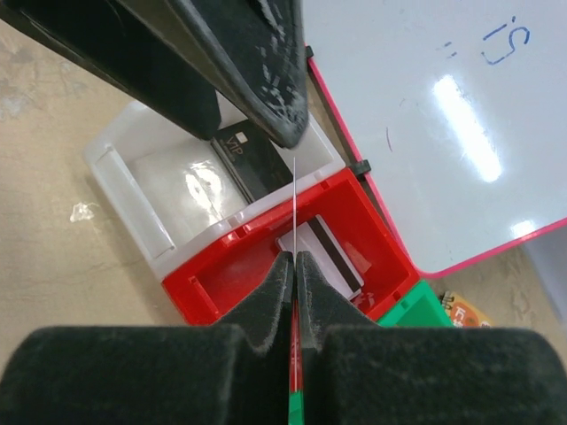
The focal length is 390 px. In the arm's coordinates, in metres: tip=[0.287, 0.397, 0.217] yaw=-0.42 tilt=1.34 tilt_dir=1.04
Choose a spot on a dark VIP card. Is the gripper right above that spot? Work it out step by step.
Dark VIP card: at (243, 145)
Spot straight below the gripper: (192, 327)
Gap right in the image ≈ 0.026 m
Gap up in the image ≈ 0.176 m
Image right, in the arm's axes = (cos(yaw), sin(yaw)) = (cos(-0.42), sin(-0.42)) = (0.913, -0.408)
Image up, in the arm's axes = (-sin(yaw), cos(yaw)) = (0.408, 0.913)
Move = gap right × image right + gap up × image up = 0.026 × (0.913, -0.408) + 0.176 × (0.408, 0.913) = (0.096, 0.150) m
Target = tip + move = (0.287, 0.397) + (0.096, 0.150) = (0.383, 0.547) m
Length of the move = √(0.096² + 0.150²) = 0.178 m
Lined up (within 0.02 m)? 0.178 ≥ 0.02, so no
